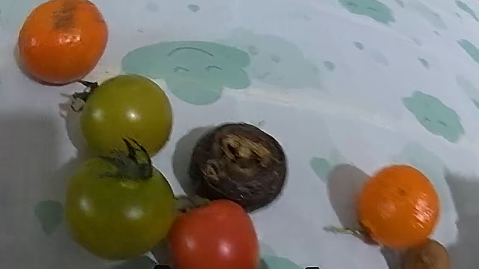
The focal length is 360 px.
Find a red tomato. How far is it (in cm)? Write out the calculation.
Pixel: (213, 247)
Edge pixels: (167, 248), (258, 248)
Apparent span = 258 - 167 = 91 px
True span ≈ 3.1 cm
Distance = focal length · true span / apparent span = 360 · 3.1 / 91 = 12.3 cm
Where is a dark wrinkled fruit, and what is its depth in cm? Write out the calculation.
Pixel: (238, 167)
Edge pixels: (192, 150), (285, 179)
Apparent span = √((285 - 192)² + (179 - 150)²) = 97 px
True span ≈ 3.8 cm
Distance = focal length · true span / apparent span = 360 · 3.8 / 97 = 14.1 cm
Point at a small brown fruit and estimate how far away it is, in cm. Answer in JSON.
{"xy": [425, 263], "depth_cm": 14.7}
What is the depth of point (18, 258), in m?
0.112
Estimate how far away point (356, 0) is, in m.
0.274
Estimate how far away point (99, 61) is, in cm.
16.0
